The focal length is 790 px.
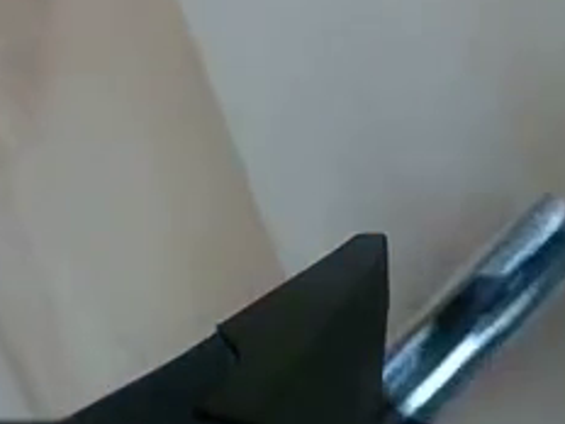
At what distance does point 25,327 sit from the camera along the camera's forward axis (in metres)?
0.155

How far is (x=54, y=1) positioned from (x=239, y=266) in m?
0.058

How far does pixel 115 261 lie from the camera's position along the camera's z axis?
14.6 cm

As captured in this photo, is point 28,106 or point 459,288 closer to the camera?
point 459,288

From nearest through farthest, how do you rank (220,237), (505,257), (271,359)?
(271,359) < (505,257) < (220,237)

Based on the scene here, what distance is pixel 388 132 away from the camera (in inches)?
4.90

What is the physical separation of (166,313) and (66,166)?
3.1 cm

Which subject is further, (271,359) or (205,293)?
(205,293)

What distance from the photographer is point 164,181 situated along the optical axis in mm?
141

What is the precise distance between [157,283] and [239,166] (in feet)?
0.082

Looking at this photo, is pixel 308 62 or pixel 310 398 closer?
pixel 310 398

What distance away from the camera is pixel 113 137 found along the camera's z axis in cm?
14.5

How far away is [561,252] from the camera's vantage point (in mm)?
110

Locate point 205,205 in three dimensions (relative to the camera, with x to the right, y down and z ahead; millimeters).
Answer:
(-12, -1, 139)

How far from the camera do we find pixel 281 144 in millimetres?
132

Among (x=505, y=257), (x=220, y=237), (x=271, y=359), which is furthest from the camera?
(x=220, y=237)

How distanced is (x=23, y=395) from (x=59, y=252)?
26mm

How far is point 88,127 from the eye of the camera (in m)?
0.147

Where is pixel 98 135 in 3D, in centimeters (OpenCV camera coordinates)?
(-3.1, -1.4, 14.6)

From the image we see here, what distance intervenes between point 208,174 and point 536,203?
0.055 meters

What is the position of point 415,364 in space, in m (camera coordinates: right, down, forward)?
(0.019, 0.022, 0.116)

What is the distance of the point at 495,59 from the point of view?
116 mm
